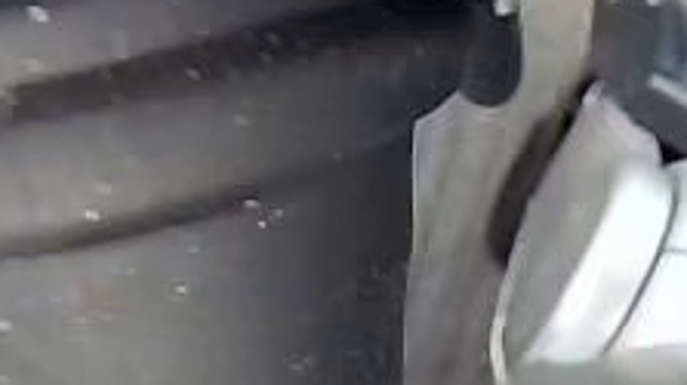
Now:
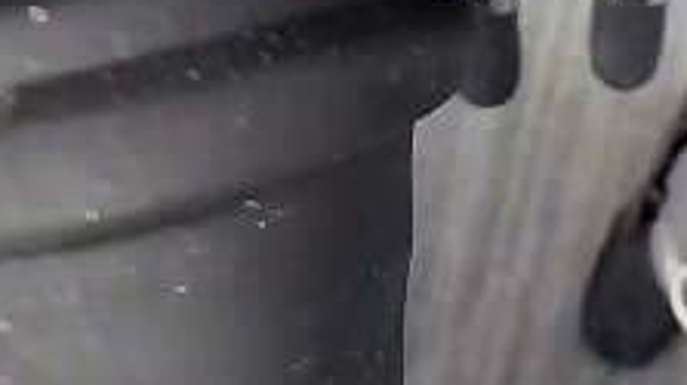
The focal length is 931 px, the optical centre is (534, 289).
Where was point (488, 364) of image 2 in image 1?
hidden
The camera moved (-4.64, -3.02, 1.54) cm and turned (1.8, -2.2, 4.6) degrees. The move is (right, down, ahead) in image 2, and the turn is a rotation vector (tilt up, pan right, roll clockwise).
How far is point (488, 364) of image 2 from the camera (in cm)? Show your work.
Same point in image 1: hidden, so can't triangulate
Depth by eye: about 62.1 cm
